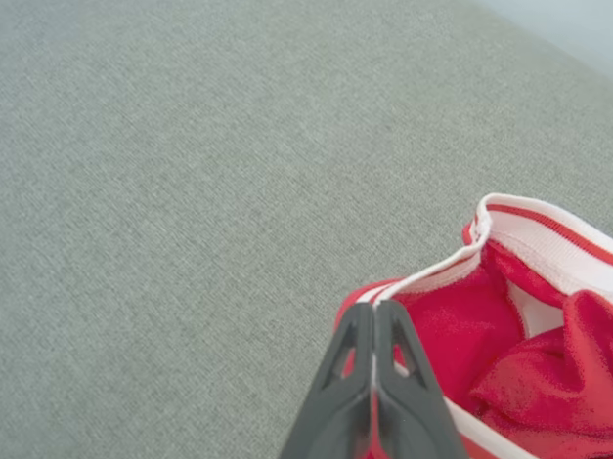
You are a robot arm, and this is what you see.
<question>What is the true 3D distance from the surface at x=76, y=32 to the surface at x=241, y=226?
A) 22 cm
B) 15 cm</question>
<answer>A</answer>
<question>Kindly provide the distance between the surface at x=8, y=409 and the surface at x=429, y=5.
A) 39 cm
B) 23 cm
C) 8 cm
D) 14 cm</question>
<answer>A</answer>
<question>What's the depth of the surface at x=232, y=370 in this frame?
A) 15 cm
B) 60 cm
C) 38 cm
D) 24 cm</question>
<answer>D</answer>
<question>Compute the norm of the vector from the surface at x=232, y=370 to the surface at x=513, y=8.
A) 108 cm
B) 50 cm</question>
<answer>B</answer>
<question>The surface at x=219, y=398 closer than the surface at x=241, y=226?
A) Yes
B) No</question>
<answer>A</answer>
